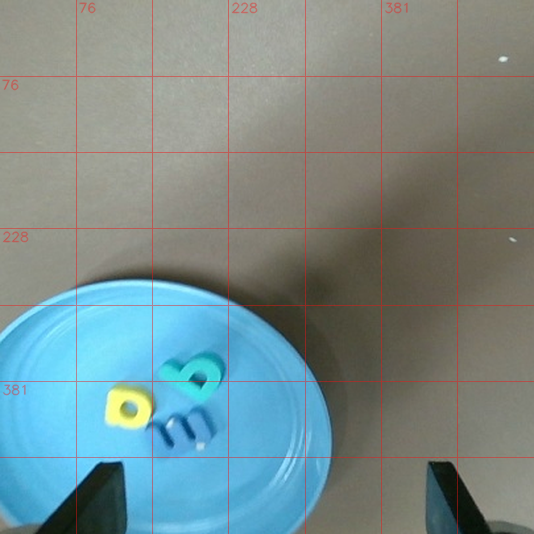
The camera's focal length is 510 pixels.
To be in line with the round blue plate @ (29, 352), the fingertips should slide 13.8 centimetres to the left.
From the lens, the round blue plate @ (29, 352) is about 26.8 centimetres away.
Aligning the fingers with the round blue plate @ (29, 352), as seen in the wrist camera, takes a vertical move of 1.5 centimetres up.
